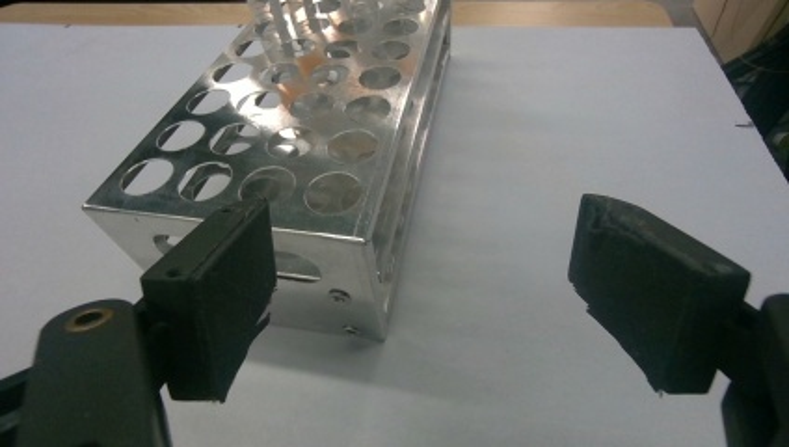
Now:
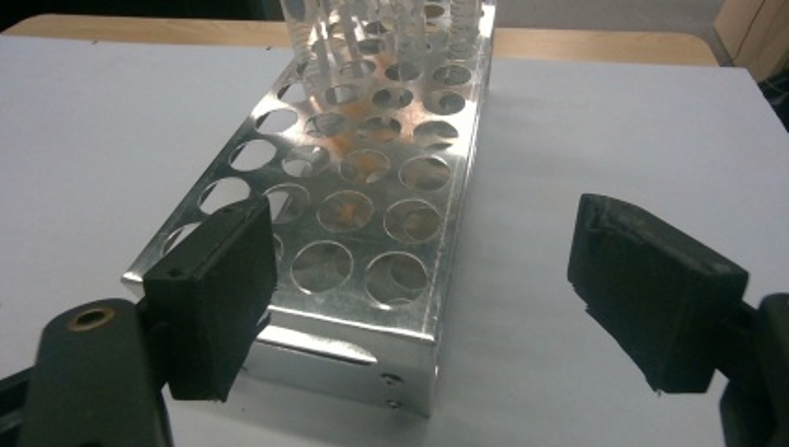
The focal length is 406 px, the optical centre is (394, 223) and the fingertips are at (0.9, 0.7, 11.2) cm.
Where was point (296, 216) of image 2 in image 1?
[246, 149]
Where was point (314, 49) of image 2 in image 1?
[270, 11]
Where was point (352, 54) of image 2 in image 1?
[308, 14]
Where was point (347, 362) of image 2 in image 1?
[296, 280]
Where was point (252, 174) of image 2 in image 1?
[206, 117]
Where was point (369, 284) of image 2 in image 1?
[308, 197]
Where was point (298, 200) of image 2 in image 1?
[249, 135]
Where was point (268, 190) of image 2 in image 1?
[223, 129]
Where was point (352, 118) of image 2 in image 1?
[304, 66]
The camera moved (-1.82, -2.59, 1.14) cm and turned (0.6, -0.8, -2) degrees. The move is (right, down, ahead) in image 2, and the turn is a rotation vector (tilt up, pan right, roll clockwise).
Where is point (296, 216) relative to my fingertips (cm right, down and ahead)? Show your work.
In image 1: (246, 149)
Lens distortion: small
Without the rotation = (246, 149) rotated by (-0.6, 0.8, 2) degrees = (255, 149)
Shift in y = 149 - 216 = -67 px
Pixels from centre = 149 - 223 = -74 px
Depth = (focal length * move down - pixels from centre * move ahead) / shift = (406 * (-2.59) - (-74) * 1.14) / (-67) = (-1051.54 - (-84.36)) / (-67) = -967.18 / (-67) = 14.4 cm
Right of the camera = (x - centre x) * depth / focal length = (296 - 394) * 14.4 / 406 = -3.5 cm
Down from the camera = (y - centre y) * depth / focal length = (216 - 223) * 14.4 / 406 = -0.2 cm
Offset = (right, down, depth) - fingertips = (-3.5, -0.2, 14.4) - (0.9, 0.7, 11.2) = (-4.4, -0.9, 3.2) cm
Would closing now pinch that exact spot? no
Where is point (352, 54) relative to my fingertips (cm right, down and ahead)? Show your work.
In image 1: (308, 14)
Lens distortion: small
Without the rotation = (308, 14) rotated by (-0.6, 0.8, 2) degrees = (322, 17)
Shift in y = 17 - 54 = -37 px
Pixels from centre = 17 - 223 = -206 px
Depth = (focal length * move down - pixels from centre * move ahead) / shift = (406 * (-2.59) - (-206) * 1.14) / (-37) = (-1051.54 - (-234.84)) / (-37) = -816.7 / (-37) = 22.1 cm
Right of the camera = (x - centre x) * depth / focal length = (352 - 394) * 22.1 / 406 = -2.3 cm
Down from the camera = (y - centre y) * depth / focal length = (54 - 223) * 22.1 / 406 = -9.2 cm
Offset = (right, down, depth) - fingertips = (-2.3, -9.2, 22.1) - (0.9, 0.7, 11.2) = (-3.2, -9.9, 10.9) cm
Would closing now pinch that exact spot? no
